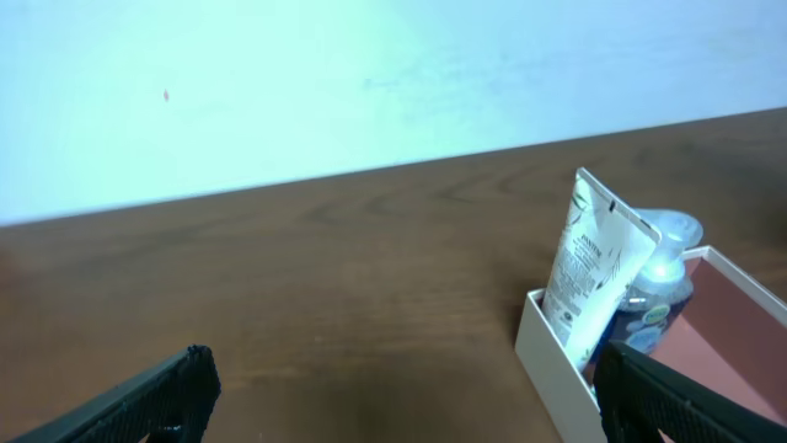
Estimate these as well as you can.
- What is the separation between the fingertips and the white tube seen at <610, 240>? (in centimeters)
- 21.4 centimeters.
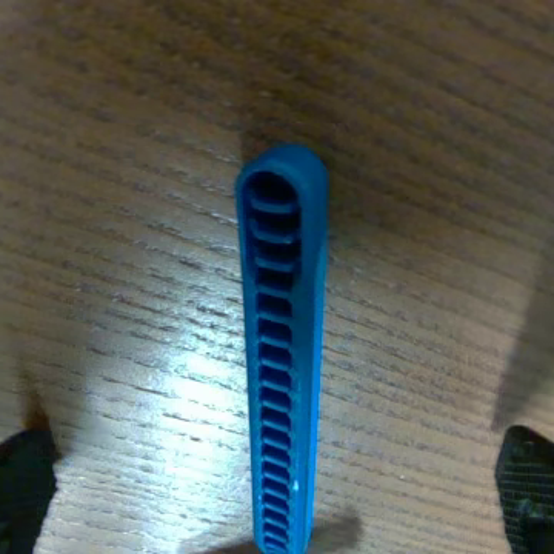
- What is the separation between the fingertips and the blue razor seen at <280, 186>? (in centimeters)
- 5.4 centimeters.
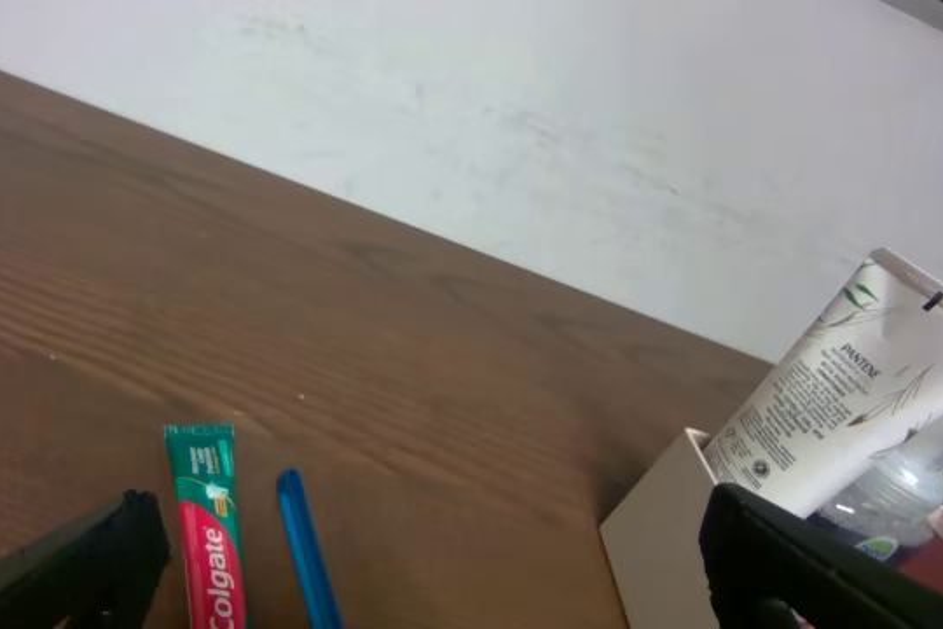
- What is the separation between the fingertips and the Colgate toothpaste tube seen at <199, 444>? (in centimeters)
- 22.0 centimeters.
